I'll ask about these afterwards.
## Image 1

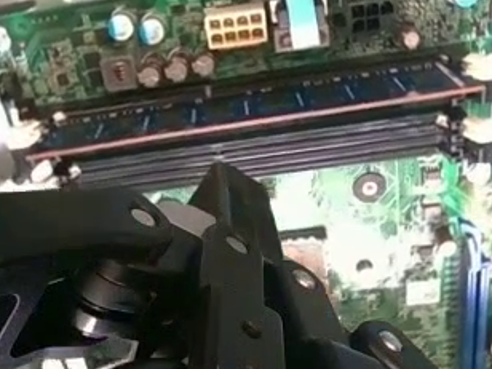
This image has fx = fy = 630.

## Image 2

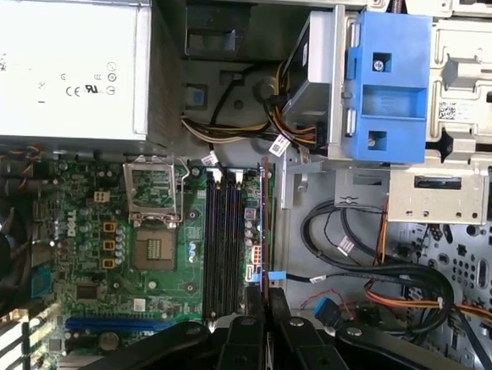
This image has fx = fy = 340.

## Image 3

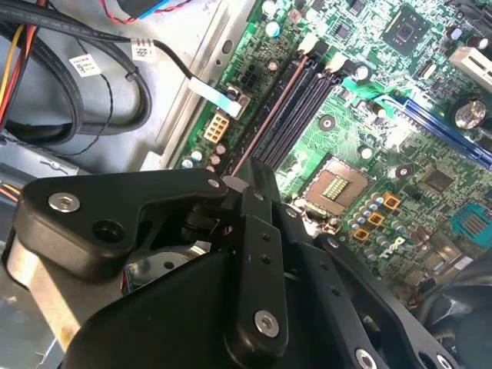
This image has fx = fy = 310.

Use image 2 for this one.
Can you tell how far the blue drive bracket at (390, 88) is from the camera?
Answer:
7.5 inches
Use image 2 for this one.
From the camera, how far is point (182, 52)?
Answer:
12.2 inches
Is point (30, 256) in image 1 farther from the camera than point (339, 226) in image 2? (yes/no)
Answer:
No
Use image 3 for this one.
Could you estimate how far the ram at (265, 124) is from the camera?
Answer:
7.0 inches
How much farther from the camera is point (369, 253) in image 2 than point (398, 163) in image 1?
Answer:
3.7 inches
